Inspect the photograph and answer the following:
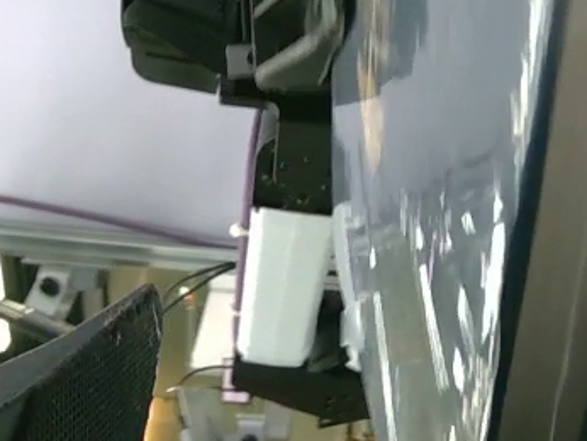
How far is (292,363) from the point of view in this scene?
501 mm

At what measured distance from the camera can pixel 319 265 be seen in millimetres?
417

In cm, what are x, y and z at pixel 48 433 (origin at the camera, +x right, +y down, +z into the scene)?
(-3.2, 2.8, 9.0)

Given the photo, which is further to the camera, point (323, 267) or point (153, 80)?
point (323, 267)

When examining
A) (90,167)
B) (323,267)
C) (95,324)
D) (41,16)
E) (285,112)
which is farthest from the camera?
(90,167)

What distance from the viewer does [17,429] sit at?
0.269 ft

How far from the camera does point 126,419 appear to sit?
0.396ft

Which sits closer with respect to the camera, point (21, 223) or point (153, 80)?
point (153, 80)

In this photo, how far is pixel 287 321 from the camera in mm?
462

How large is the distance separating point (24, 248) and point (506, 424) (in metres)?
0.781

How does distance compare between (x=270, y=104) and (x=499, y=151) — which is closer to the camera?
(x=499, y=151)

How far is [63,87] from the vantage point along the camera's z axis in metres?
0.712

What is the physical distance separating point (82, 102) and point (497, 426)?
706 mm

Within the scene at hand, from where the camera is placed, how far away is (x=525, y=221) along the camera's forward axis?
2.55 inches

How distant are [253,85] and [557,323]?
0.276 metres

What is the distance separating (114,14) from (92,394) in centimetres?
63.2

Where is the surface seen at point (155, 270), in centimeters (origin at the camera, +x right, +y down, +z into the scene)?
(-16.2, 5.9, 79.9)

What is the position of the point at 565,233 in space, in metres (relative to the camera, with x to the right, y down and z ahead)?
(0.027, 0.001, 0.065)

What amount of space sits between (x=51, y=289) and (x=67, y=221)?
7.9 centimetres

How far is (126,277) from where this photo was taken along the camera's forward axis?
805 mm

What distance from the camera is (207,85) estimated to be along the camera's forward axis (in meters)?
0.339

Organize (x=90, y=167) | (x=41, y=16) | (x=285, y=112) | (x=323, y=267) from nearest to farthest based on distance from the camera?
(x=285, y=112)
(x=323, y=267)
(x=41, y=16)
(x=90, y=167)

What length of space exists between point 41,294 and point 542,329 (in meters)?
0.778
